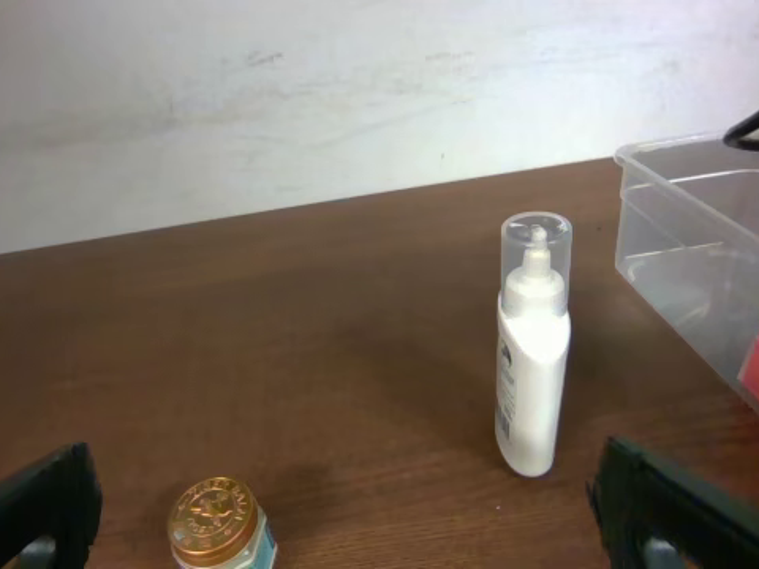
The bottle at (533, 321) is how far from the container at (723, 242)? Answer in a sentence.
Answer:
The distance from the container at (723, 242) to the bottle at (533, 321) is 153 millimeters.
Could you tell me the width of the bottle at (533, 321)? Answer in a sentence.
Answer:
For the bottle at (533, 321), the width is 30 millimeters.
